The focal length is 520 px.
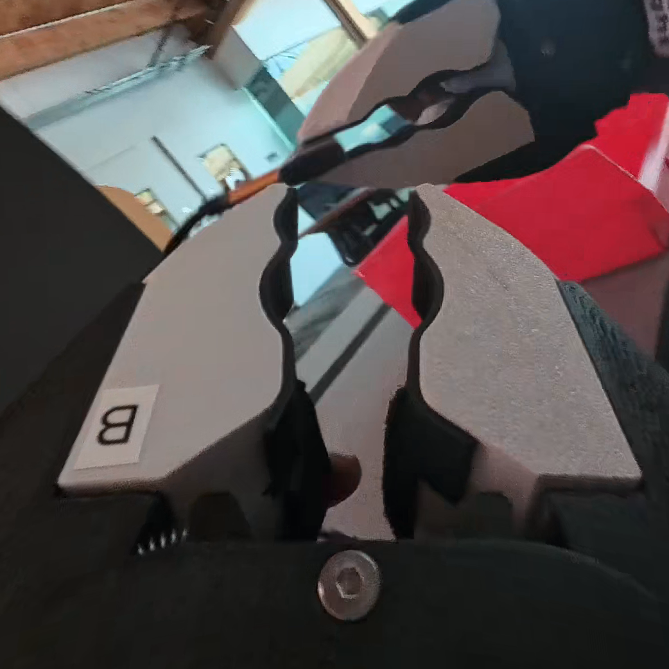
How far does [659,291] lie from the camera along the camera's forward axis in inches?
13.36

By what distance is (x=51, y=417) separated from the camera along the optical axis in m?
0.075

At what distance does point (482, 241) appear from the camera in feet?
0.331

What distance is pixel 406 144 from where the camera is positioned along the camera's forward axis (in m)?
0.184

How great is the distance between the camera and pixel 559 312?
0.281ft

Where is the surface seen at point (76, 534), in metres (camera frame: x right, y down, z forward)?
(-0.028, 0.020, 0.064)

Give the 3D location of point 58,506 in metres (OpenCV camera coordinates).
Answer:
(-0.032, 0.018, 0.067)

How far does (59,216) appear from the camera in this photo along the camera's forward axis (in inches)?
23.44

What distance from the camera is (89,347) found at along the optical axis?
0.084m

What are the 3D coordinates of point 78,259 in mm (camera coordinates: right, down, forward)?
(-286, -96, 585)

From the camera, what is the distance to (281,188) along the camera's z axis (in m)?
0.117

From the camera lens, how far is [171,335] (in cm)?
8.5
